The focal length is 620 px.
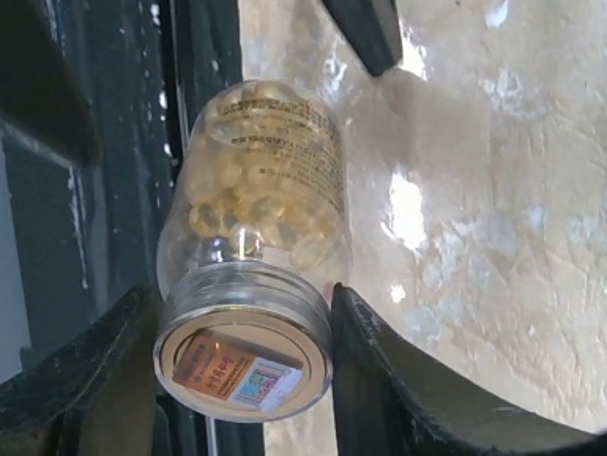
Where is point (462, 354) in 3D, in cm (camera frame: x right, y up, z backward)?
(6.7, -5.3, -26.9)

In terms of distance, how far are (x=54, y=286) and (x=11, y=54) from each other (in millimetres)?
214

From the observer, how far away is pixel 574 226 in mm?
240

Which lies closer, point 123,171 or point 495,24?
point 495,24

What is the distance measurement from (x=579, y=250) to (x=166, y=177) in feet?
0.607

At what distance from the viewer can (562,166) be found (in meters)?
0.237

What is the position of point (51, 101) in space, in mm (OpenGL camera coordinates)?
(-71, 35, -168)

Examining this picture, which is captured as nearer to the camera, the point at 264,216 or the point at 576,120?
the point at 264,216

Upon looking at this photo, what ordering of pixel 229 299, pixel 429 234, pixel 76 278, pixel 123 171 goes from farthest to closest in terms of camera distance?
pixel 76 278
pixel 123 171
pixel 429 234
pixel 229 299

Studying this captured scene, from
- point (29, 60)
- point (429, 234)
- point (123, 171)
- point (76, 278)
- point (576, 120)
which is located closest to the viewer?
point (29, 60)

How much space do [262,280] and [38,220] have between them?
0.252m

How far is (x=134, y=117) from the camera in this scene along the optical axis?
30.1 cm

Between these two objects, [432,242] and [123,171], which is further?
[123,171]

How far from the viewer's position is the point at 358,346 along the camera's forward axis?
0.351 ft

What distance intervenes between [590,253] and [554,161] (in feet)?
0.121

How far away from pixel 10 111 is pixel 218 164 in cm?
5.6

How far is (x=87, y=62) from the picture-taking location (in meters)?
0.303

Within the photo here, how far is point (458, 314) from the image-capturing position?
0.872 ft

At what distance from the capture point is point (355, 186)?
27.0 centimetres

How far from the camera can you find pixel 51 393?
7.8cm

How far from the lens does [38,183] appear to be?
1.088 ft

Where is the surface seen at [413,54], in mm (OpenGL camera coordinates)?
(43, 68, -248)

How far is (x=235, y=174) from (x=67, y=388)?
82 millimetres
